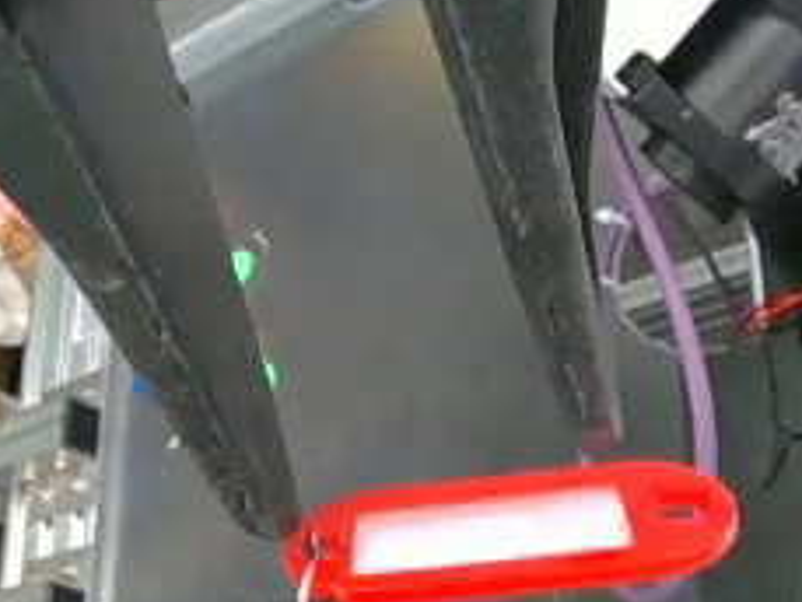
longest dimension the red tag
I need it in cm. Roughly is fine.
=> It comes to about 5cm.
